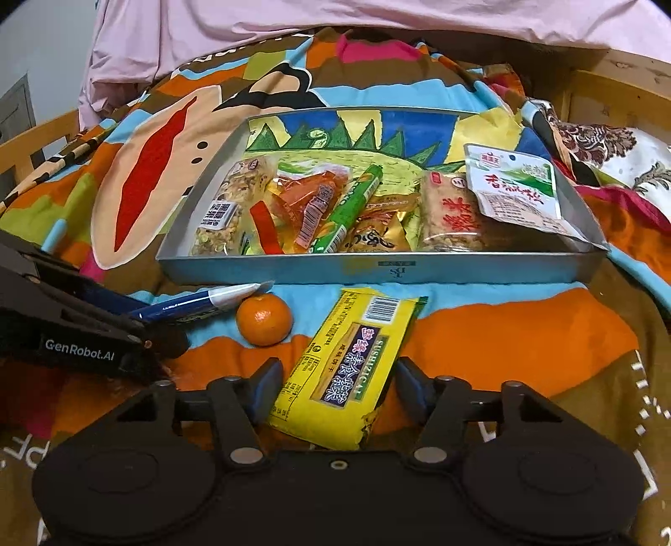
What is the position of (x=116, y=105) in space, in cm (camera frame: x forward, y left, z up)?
(51.5, 54.0, 44.4)

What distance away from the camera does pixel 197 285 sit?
0.230 metres

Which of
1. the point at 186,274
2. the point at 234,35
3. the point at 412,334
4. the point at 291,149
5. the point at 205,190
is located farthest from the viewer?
the point at 234,35

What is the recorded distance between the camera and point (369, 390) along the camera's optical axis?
0.418ft

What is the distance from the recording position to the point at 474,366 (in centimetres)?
15.1

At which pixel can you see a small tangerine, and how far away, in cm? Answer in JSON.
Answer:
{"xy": [263, 318], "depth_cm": 17.6}

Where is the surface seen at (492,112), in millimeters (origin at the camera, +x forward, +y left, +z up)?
(313, -192, 221)

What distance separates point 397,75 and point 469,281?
0.362 meters

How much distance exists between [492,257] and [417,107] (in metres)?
0.257

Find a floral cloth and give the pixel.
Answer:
(620, 155)

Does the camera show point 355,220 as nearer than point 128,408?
No

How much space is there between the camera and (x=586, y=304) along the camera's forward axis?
0.158m

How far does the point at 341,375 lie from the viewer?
13.5 centimetres

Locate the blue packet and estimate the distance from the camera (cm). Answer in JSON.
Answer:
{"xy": [196, 304], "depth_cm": 17.3}

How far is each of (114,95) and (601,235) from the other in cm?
90.7

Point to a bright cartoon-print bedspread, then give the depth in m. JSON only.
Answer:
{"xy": [503, 336], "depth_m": 0.160}

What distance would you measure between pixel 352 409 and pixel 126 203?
32.8cm

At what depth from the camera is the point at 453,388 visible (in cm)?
8.8

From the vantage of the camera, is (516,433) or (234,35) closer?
(516,433)

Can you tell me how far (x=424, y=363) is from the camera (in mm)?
157

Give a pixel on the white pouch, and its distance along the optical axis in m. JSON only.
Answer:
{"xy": [516, 189], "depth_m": 0.235}

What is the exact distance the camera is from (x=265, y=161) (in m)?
0.289

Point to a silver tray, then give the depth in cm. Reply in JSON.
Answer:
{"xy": [377, 269], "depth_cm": 20.1}
